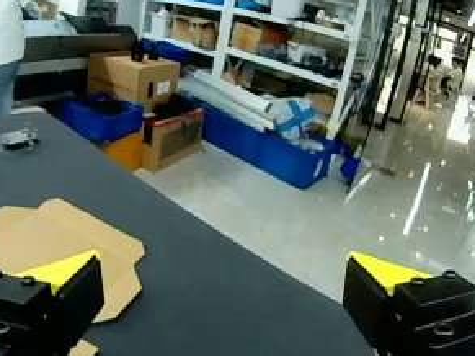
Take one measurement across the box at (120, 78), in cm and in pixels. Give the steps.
Real size: about 59.1 cm
Opposite edges: (89, 73), (174, 88)
Apparent size = sqrt((174 - 89)^2 + (88 - 73)^2) = 86 px
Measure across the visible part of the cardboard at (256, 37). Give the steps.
Real size: about 47.8 cm
Opposite edges: (232, 37), (288, 37)
Apparent size = 288 - 232 = 56 px
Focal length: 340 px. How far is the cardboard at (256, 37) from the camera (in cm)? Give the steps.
Depth = focal length * real size / apparent size = 340 * 47.8 / 56 = 290.2 cm
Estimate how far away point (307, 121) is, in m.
2.422
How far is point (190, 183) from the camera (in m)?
2.115
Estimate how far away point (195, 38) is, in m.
3.173
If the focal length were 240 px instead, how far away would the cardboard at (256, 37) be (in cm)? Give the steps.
Depth = focal length * real size / apparent size = 240 * 47.8 / 56 = 204.9 cm
